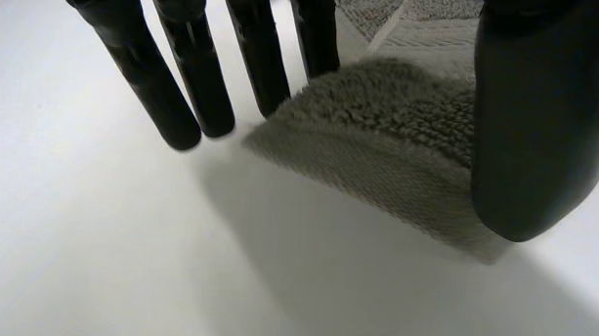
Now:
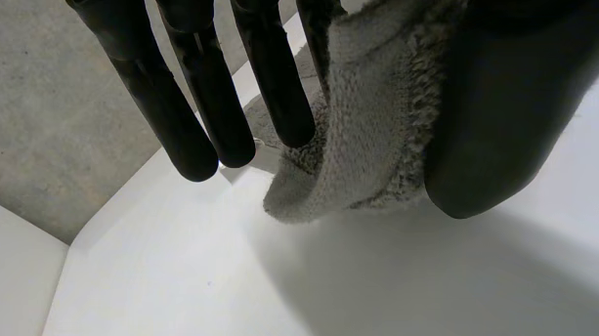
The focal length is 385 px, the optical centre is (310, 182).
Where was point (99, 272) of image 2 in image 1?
out of view
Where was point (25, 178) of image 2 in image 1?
out of view
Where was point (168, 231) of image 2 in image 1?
[7, 61]
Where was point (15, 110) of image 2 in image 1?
out of view
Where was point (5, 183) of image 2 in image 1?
out of view
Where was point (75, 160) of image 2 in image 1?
out of view
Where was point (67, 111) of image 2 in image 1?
out of view
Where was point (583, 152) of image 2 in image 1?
[283, 44]
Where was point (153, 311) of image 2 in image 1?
out of view
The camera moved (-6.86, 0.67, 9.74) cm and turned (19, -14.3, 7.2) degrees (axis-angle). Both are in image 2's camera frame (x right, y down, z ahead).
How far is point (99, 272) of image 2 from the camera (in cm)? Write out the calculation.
Same point in image 1: out of view, so can't triangulate
Depth by eye: about 41.6 cm
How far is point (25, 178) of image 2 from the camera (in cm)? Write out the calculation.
Same point in image 1: out of view, so can't triangulate
Depth by eye: about 57.4 cm
